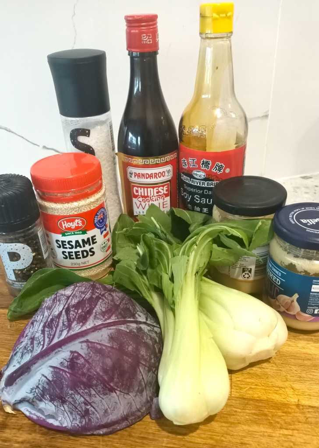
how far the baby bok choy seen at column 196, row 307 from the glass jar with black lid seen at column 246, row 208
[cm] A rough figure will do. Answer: 10 centimetres
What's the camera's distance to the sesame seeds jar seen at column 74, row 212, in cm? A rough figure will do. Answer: 56 centimetres
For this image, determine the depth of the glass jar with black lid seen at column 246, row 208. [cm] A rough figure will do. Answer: 54 centimetres
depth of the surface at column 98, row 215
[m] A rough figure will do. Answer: 0.58 metres
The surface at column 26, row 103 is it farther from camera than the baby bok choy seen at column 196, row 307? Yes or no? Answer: Yes
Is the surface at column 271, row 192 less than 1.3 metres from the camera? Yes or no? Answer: Yes
